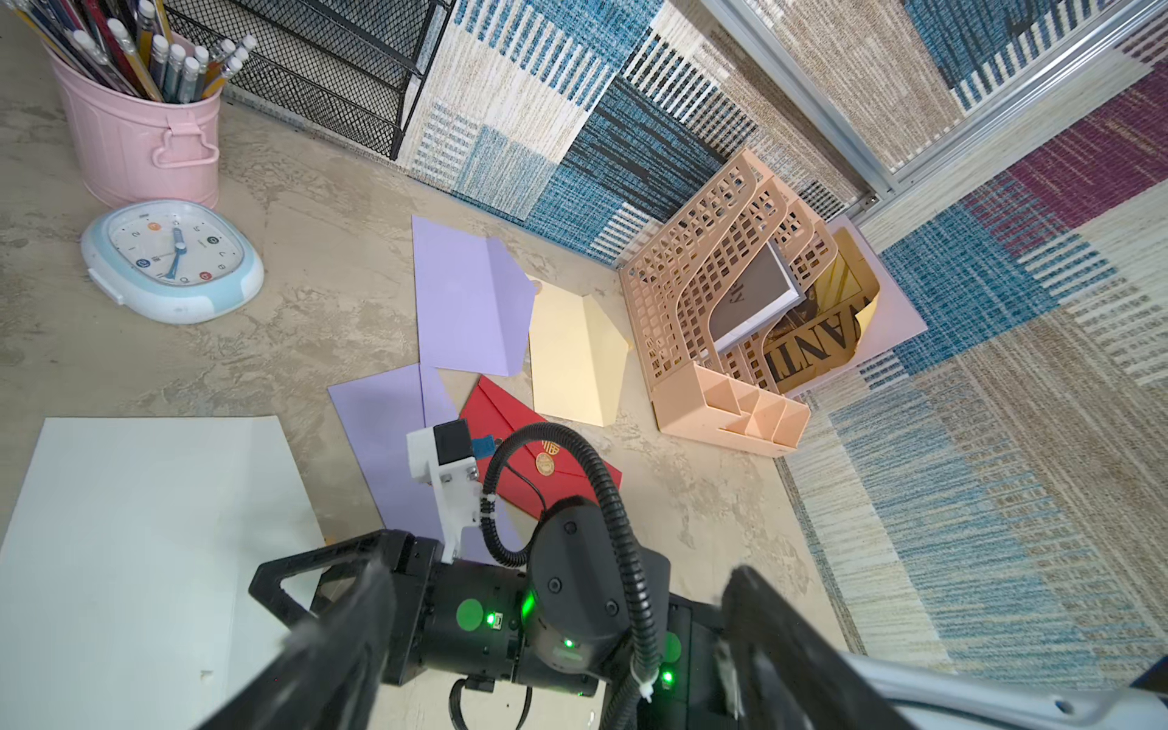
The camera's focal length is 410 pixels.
Determine whether the purple envelope at (476, 292) is narrower than 13 inches. Format: JSON
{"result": true}
which of the red envelope at (496, 414) and the purple envelope at (476, 292) does the camera see from farther away
Format: JSON
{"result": "purple envelope"}
I need the actual distance from the clock at (172, 262) to the red envelope at (496, 414), not the on-screen one. [inches] Format: JSON
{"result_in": 11.8}
depth of the clock at (172, 262)
[inches] Format: JSON
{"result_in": 12.5}
